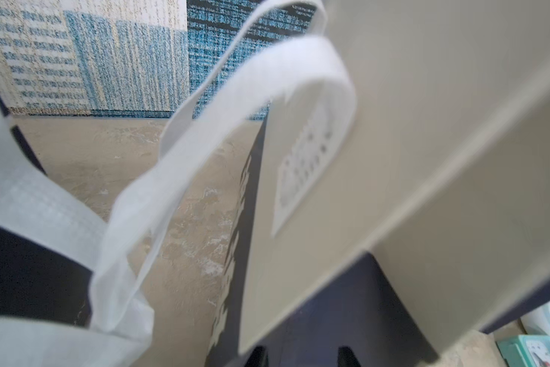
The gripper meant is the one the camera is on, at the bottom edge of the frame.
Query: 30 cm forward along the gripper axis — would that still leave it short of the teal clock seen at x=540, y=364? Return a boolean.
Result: False
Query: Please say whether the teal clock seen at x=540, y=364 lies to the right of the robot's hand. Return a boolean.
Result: True
